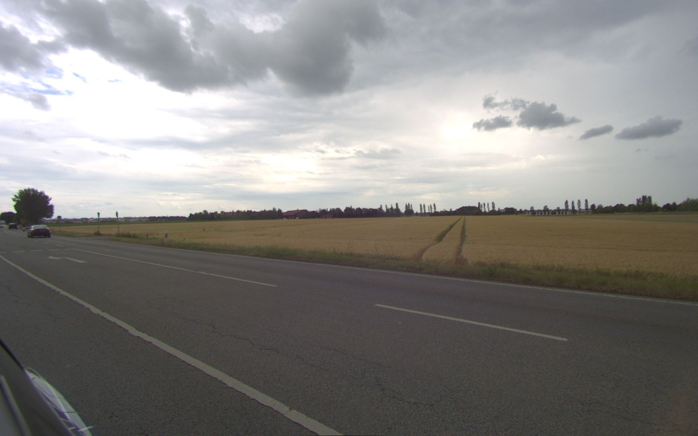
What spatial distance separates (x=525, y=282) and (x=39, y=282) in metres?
12.4

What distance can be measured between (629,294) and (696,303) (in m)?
1.06

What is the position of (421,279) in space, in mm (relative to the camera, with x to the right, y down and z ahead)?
(2081, 1631, 9744)

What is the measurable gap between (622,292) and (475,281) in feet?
9.80

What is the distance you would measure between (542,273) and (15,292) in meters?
12.7

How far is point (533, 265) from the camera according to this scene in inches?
483

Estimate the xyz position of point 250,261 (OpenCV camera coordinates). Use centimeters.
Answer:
(-381, 177, 1483)

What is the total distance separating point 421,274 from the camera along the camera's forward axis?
1057 centimetres

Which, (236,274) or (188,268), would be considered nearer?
(236,274)

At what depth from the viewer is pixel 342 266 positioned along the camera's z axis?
41.4 ft

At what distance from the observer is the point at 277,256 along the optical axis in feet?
50.9

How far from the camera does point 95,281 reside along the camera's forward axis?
9661 mm

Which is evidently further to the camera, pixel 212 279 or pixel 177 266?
pixel 177 266

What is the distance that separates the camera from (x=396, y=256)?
15.9 metres

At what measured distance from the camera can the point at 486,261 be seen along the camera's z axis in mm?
13366

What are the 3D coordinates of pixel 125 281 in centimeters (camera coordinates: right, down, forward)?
(-577, 165, 959)

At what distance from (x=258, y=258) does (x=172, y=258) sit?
13.7 feet

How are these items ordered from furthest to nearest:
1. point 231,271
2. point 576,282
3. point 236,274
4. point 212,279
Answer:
point 231,271 > point 236,274 > point 212,279 > point 576,282

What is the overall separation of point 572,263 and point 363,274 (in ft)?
23.2

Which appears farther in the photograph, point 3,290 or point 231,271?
point 231,271

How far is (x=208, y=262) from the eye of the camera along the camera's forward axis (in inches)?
568

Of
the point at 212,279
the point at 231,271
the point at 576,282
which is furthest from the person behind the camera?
the point at 231,271

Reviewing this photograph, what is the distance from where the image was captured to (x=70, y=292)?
25.8ft
